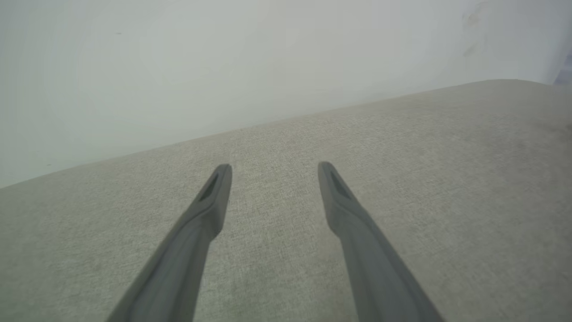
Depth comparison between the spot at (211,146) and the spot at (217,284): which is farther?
The spot at (211,146).

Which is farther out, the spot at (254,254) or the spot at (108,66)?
The spot at (108,66).

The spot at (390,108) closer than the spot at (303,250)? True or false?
False.

